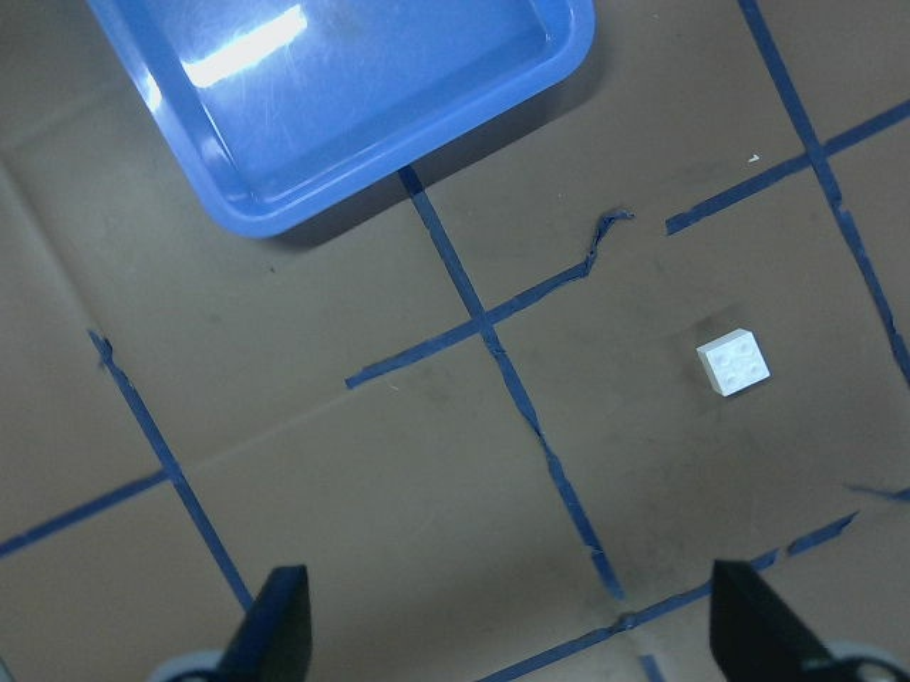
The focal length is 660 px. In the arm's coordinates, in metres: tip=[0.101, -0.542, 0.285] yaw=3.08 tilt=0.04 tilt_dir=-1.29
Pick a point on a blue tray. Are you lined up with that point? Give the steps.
Blue tray: at (286, 103)
Going straight down, the gripper lands at: (482, 394)
Error right in the picture: about -0.123 m
Error up in the picture: about 0.195 m
Picture right, in the arm's axes = (cos(yaw), sin(yaw)) = (cos(3.08), sin(3.08)) = (-0.998, 0.062)
Picture up, in the arm's axes = (-sin(yaw), cos(yaw)) = (-0.062, -0.998)
Move = error right * picture right + error up * picture up = -0.123 * (-0.998, 0.062) + 0.195 * (-0.062, -0.998) = (0.111, -0.202) m
New position = tip + move = (0.101, -0.542) + (0.111, -0.202) = (0.212, -0.744) m
Length of the move = sqrt(0.111^2 + (-0.202)^2) = 0.230 m
Lined up (within 0.02 m)? 0.230 >= 0.02, so no
